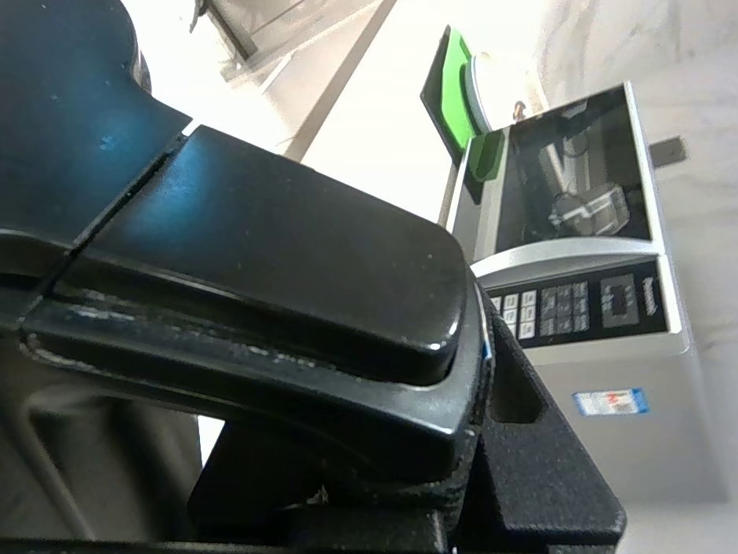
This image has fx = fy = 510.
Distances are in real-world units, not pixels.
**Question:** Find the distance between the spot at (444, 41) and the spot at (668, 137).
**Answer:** approximately 49.9 centimeters

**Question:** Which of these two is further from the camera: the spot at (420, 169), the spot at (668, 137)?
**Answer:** the spot at (668, 137)

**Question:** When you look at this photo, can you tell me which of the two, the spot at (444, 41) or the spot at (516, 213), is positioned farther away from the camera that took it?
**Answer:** the spot at (444, 41)

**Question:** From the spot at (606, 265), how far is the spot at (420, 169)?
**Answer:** approximately 38.3 centimeters

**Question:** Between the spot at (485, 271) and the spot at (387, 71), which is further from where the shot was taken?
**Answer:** the spot at (387, 71)

